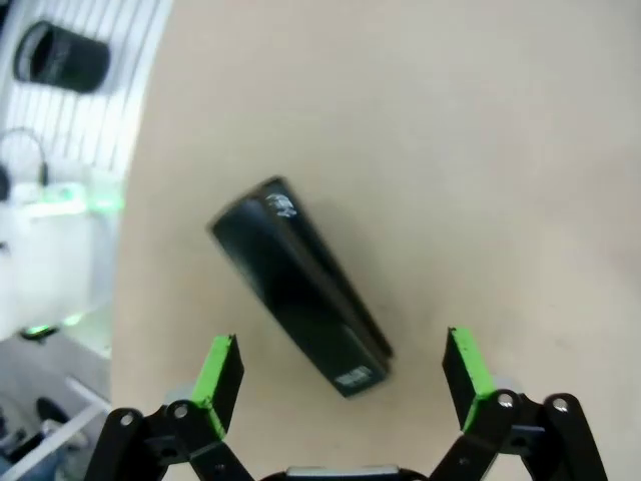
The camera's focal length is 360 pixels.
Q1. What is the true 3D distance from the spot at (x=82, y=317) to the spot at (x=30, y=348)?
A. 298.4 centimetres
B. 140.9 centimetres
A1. B

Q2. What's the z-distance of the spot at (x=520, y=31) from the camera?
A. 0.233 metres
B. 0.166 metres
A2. B

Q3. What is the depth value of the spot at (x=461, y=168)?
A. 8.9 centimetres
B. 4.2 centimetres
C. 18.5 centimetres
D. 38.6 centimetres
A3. C

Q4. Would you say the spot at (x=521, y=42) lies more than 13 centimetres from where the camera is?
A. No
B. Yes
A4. B

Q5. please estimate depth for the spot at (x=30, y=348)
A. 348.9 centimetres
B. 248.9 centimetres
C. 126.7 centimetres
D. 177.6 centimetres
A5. C

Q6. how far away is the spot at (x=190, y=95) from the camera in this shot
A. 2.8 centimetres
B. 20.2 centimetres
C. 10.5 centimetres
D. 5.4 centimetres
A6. B

